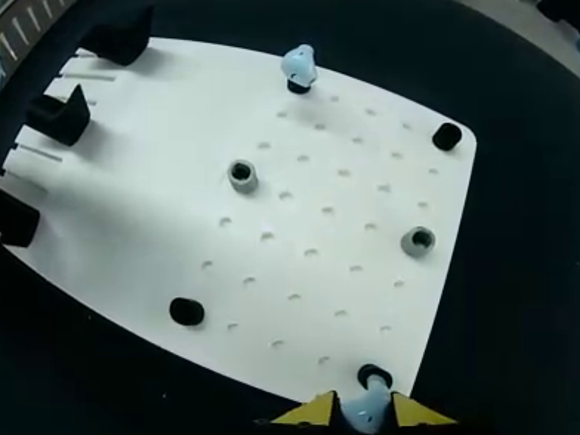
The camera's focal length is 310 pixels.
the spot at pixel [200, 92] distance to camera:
158 mm.
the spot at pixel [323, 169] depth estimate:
142 mm.
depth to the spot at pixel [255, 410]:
117 mm.
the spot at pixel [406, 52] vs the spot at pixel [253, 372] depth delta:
65 mm.
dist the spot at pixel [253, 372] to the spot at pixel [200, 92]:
141 mm.
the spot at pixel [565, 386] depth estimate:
109 mm.
